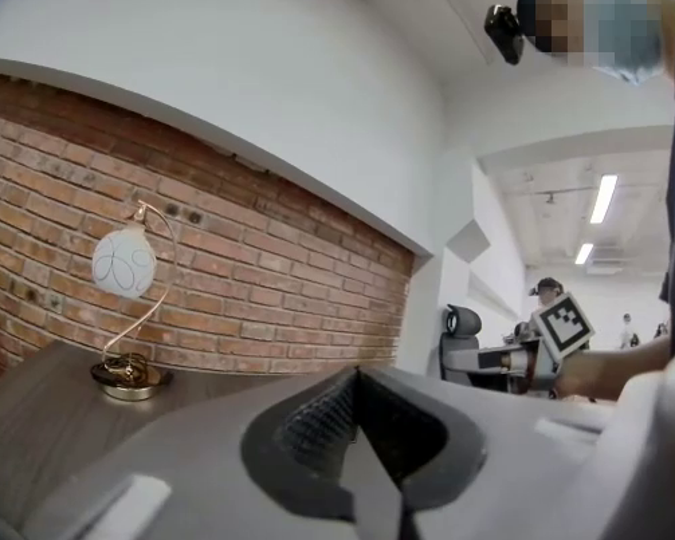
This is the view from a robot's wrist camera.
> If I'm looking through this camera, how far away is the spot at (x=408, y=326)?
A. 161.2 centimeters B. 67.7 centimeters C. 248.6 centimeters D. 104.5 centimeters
D
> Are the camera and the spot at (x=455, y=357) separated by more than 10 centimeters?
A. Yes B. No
A
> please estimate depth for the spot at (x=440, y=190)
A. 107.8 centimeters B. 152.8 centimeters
A
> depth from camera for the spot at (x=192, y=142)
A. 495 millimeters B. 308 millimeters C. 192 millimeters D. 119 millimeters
A
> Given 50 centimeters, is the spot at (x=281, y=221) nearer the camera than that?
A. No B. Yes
A
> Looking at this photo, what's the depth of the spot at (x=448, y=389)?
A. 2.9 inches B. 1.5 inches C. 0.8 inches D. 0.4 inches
A
